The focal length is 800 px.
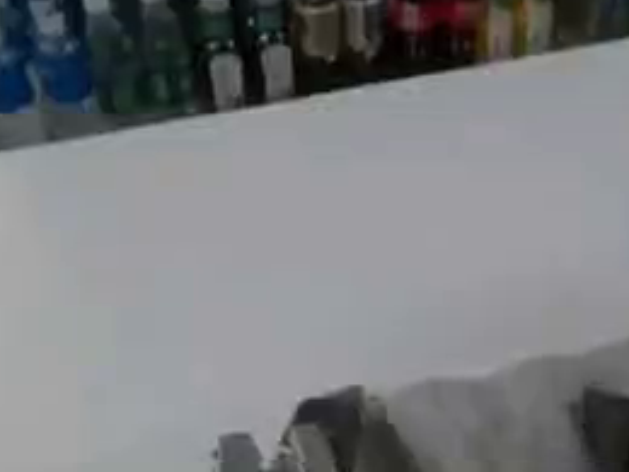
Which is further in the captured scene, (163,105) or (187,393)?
(163,105)

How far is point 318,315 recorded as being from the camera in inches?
10.51

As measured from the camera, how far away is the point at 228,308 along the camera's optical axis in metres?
0.275

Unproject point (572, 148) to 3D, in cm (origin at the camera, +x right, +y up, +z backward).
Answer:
(11.2, 3.8, -33.5)

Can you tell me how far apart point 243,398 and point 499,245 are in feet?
0.358

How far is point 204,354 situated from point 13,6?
1068 millimetres

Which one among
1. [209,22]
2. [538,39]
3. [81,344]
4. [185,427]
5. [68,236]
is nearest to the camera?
[185,427]

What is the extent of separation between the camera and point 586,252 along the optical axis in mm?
280

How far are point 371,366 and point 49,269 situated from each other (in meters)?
0.127

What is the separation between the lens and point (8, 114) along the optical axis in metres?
1.145

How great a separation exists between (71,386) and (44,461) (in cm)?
2.7

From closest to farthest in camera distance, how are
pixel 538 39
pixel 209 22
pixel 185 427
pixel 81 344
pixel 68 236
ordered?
pixel 185 427 < pixel 81 344 < pixel 68 236 < pixel 209 22 < pixel 538 39

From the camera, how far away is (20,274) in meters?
0.300

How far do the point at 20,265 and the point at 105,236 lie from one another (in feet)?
0.100

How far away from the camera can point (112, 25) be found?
3.575 ft

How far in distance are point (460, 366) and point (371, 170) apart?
11.6 centimetres

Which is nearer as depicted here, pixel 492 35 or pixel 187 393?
pixel 187 393

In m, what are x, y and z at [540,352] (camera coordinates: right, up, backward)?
(0.071, -0.036, -0.243)

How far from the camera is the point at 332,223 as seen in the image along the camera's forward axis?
1.007ft

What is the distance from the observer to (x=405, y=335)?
256 mm

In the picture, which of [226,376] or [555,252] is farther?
[555,252]

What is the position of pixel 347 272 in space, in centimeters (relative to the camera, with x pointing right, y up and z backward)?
(1.2, -1.3, -28.4)

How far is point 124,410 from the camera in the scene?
0.244 m
